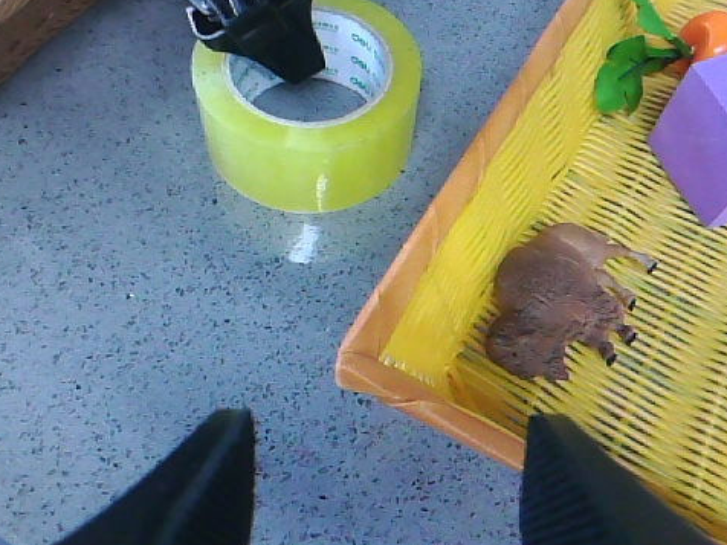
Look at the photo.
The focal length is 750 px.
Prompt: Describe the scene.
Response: A speckled grey surface holds a roll of clear yellowish tape with a black object resting against it. To the right is a yellow woven basket with an orange-brown rim, containing a brown toy animal lying on its side, a purple block and an orange item with green leaves. Two dark, blurry gripper fingers show at the bottom edge.

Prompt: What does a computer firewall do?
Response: Blocks unwanted network traffic

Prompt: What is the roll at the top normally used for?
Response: Sealing boxes and packages

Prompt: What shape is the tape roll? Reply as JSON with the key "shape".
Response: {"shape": "ring"}

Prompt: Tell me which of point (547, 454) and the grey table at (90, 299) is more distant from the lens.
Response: The grey table at (90, 299).

